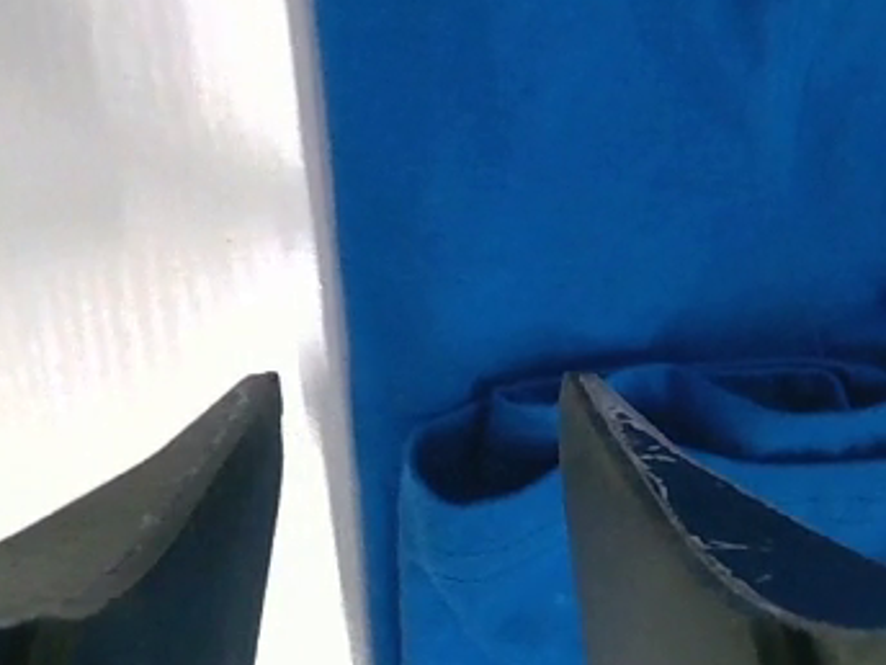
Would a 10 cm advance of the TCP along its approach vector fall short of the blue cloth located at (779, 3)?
Nope.
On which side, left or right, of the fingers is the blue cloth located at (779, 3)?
Right.
